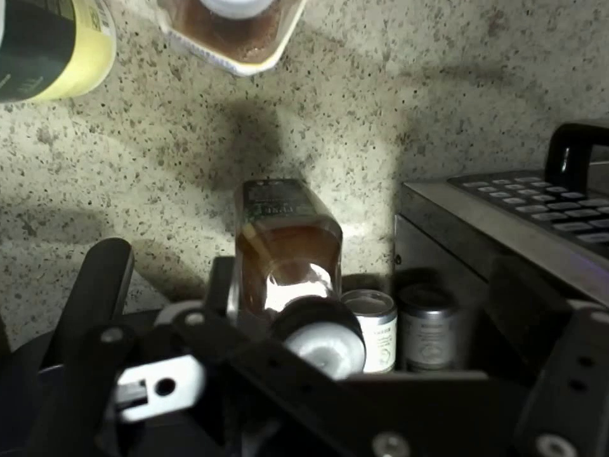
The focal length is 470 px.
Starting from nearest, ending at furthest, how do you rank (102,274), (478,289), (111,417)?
(111,417)
(478,289)
(102,274)

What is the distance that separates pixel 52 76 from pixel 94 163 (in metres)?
0.130

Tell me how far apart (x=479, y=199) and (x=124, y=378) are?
25.0cm

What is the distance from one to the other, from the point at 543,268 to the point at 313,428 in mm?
172

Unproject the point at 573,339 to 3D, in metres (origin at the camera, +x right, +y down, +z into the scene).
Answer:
(0.059, 0.024, 0.106)

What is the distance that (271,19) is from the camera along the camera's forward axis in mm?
190

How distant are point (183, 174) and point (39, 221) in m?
0.119

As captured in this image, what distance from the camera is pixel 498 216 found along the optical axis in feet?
0.873

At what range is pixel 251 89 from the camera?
0.356 metres

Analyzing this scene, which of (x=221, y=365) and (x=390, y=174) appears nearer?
(x=221, y=365)

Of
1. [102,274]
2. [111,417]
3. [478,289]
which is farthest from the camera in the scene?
[102,274]

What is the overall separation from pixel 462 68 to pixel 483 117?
0.045 m

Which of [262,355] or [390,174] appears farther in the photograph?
[390,174]

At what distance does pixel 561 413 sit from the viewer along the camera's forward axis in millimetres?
79

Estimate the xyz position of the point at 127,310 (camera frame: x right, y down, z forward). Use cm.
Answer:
(-15.2, 7.1, 39.1)

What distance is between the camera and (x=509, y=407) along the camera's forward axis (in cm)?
9.1

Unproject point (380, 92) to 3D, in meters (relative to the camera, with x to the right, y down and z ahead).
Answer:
(0.060, -0.108, 0.374)

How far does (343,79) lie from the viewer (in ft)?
1.201

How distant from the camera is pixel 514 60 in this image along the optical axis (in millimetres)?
386

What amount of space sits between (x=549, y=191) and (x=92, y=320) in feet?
0.952

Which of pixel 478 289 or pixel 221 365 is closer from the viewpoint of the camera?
pixel 221 365

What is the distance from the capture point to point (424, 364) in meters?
0.403

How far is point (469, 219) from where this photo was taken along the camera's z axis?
27.8cm
